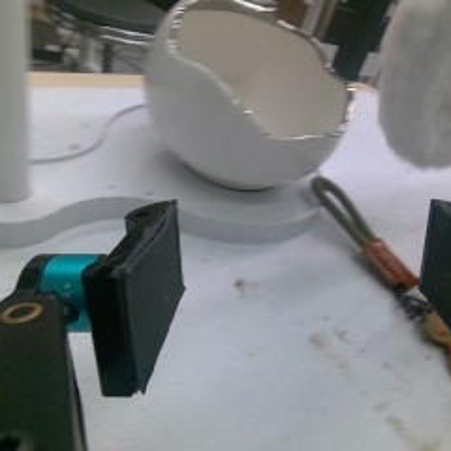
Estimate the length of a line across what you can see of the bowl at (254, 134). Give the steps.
True size ≈ 12.2 cm
Edge pixels: (158, 31), (323, 159)
Size in pixels = √((323 - 158)² + (159 - 31)²) = 209 px
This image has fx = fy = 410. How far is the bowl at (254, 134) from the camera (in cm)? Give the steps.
Distance = focal length × true size / size in pixels = 410 × 12.2 / 209 = 23.9 cm
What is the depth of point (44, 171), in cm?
23.3
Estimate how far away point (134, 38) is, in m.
0.997
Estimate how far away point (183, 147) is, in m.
0.244
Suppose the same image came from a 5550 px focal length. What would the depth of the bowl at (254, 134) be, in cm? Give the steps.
Distance = focal length × true size / size in pixels = 5550 × 12.2 / 209 = 324.0 cm
